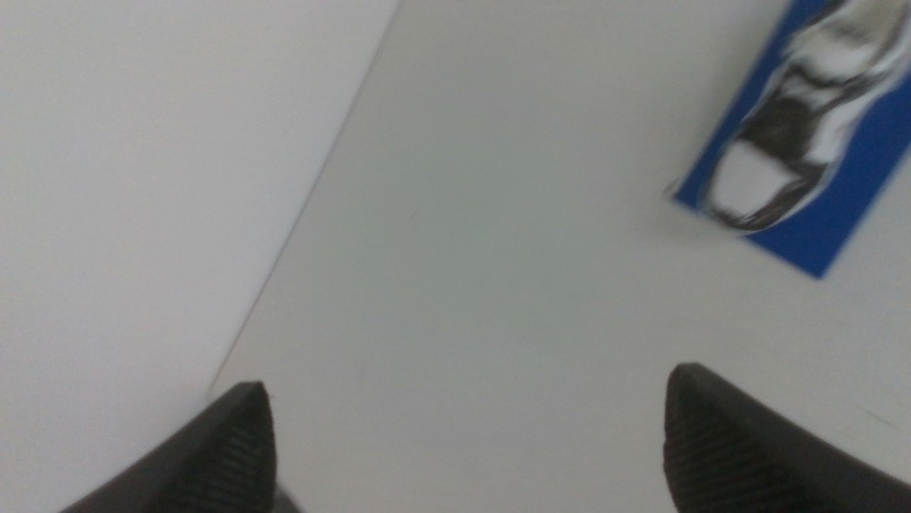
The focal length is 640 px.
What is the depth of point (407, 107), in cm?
56.1
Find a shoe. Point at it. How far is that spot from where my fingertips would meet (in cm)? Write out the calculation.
Where the fingertips would meet: at (476, 424), depth ≈ 11.9 cm
Shoe: at (843, 66), depth ≈ 31.4 cm
Forward = object depth - fingertip depth = 31.4 - 11.9 = 19.5 cm
Right of the fingertips ≈ 18.5 cm
Down from the fingertips ≈ -12.3 cm
Total distance = √(forward² + right² + down²) = √(19.5² + 18.5² + (-12.3)²) = 29.6 cm
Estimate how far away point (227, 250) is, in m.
0.58
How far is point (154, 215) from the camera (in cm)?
50.7
